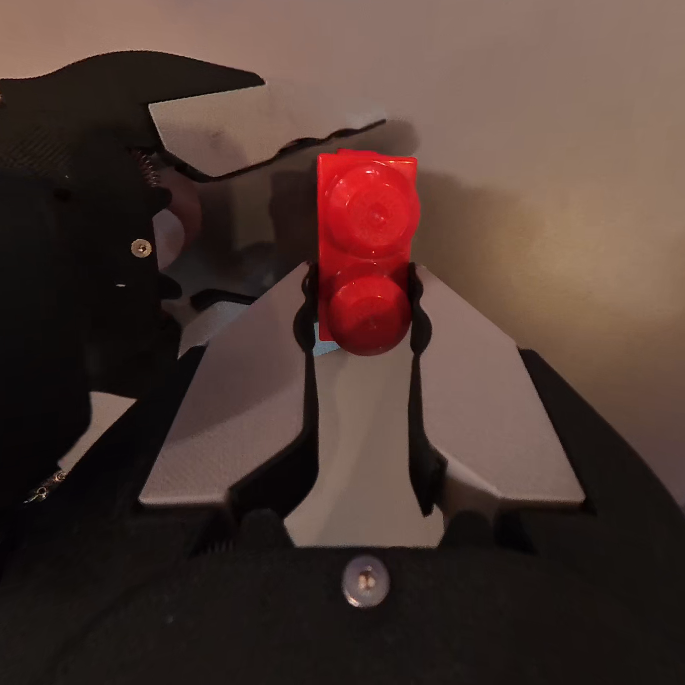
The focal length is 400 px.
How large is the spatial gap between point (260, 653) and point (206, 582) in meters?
0.011

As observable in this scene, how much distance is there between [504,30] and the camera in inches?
6.70

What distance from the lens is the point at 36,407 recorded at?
0.055m

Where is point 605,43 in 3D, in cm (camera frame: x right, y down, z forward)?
(12.3, -14.0, 16.6)

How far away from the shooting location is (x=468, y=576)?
5.2 centimetres

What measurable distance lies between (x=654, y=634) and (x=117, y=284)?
0.139m

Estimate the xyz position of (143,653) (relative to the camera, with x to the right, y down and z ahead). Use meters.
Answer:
(-0.021, 0.033, 0.049)

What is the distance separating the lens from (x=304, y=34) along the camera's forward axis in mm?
182

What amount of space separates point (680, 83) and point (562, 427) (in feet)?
0.667

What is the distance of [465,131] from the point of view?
7.29 inches

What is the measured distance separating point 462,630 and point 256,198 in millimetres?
202

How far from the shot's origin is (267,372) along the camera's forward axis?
8.9 cm

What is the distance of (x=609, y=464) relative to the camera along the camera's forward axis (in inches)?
2.68

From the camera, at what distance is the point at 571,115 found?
0.581 ft

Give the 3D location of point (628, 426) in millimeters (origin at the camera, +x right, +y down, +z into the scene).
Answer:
(158, 44, 217)

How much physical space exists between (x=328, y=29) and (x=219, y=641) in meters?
0.227

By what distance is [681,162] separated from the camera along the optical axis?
0.177m
